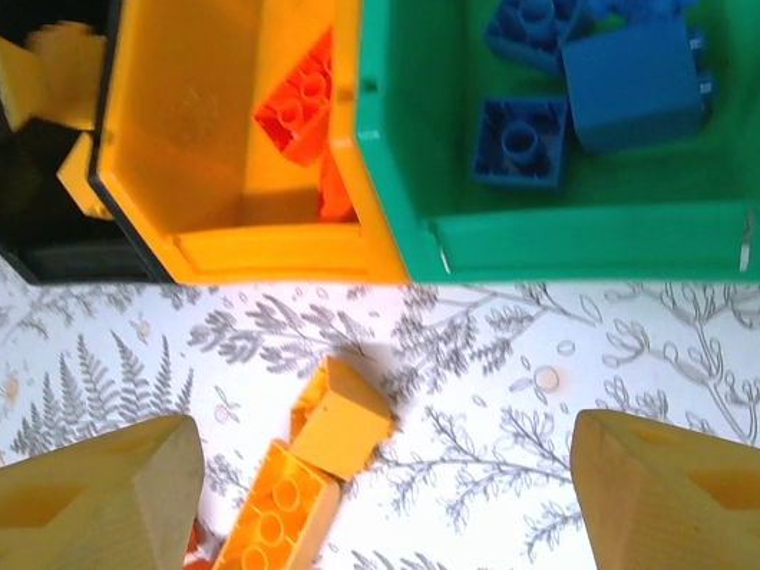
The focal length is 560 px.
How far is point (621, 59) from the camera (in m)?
0.18
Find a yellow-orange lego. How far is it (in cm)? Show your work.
Pixel: (287, 511)
Opposite edges: (246, 504), (323, 541)
Size in the image = √((323 − 246)² + (541 − 504)²) = 85 px
Actual size ≈ 3.6 cm
Distance = focal length × actual size ÷ size in the image = 560 × 3.6 ÷ 85 = 23.7 cm
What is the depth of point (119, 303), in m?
0.33
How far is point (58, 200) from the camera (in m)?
0.33
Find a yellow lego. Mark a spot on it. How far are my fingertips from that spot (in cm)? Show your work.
Where the fingertips would meet: at (387, 438), depth ≈ 9.3 cm
Yellow lego: at (339, 418), depth ≈ 21.8 cm
Forward = object depth − fingertip depth = 21.8 − 9.3 = 12.5 cm
Right of the fingertips ≈ -1.7 cm
Down from the fingertips ≈ 4.0 cm
Straight-line distance = √(forward² + right² + down²) = √(12.5² + (-1.7)² + 4.0²) = 13.2 cm
